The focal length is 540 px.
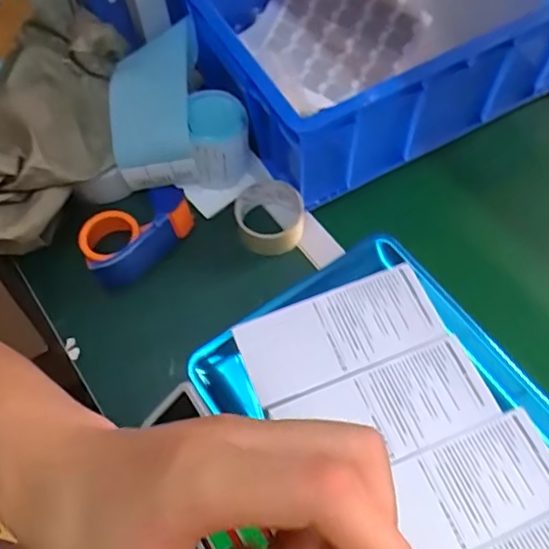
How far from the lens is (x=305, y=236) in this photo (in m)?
0.705

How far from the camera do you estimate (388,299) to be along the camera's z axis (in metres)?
0.448

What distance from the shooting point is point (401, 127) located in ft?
2.147

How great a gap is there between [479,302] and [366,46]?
1.880 feet

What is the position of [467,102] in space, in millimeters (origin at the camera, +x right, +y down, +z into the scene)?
(249, -221, 695)

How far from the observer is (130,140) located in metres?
0.759

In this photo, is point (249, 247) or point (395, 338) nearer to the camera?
point (395, 338)

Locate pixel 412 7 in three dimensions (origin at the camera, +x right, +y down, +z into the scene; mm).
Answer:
(190, -366, 741)

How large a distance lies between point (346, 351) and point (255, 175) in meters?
0.367

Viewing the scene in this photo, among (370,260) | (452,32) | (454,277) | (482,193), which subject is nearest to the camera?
(370,260)

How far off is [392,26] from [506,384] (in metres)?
0.504

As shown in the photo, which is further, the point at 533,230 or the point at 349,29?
the point at 533,230

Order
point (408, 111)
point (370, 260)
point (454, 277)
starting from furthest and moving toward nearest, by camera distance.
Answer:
point (454, 277) > point (408, 111) > point (370, 260)

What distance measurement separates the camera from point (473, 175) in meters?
0.861

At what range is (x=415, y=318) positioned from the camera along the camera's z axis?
0.442m

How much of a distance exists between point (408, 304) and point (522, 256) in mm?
649

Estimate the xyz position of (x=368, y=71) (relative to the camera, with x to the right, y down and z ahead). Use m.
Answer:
(0.132, -0.284, 0.754)

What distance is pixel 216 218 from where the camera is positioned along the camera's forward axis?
683mm

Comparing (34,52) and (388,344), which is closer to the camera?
(388,344)

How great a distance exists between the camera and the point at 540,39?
2.164 feet

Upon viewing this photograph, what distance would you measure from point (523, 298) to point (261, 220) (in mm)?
615

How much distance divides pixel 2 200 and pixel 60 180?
7.0 cm

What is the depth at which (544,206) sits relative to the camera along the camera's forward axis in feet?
3.030
